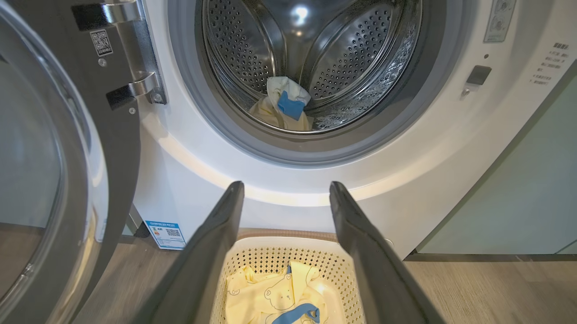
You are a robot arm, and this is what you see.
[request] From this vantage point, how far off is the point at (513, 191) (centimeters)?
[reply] Roughly 37.3 centimeters from the viewpoint.
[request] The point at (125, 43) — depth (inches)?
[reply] Maybe 8.5 inches.
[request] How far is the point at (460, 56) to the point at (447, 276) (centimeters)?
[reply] Around 57.2 centimeters.
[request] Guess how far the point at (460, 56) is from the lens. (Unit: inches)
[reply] The point at (460, 56) sits about 9.7 inches away.
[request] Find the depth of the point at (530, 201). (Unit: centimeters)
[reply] I'd estimate 39.2 centimeters.
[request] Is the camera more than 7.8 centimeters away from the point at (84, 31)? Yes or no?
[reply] yes
